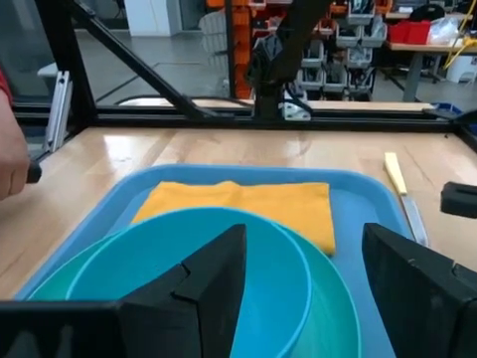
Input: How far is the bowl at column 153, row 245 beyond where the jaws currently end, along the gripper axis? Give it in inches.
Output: Around 4.7 in forward.
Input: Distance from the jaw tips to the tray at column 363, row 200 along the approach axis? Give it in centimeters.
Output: That'd be 28.9 cm.
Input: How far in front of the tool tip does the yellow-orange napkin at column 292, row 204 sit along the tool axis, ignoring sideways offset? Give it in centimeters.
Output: Still 26.0 cm.
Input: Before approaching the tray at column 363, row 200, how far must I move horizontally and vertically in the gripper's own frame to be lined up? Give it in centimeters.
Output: Move 10.6 cm to the right and 11.5 cm down.
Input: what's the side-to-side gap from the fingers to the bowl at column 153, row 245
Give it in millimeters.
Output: About 103 mm to the left.
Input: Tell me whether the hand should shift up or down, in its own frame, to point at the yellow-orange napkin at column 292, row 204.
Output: Shift down.
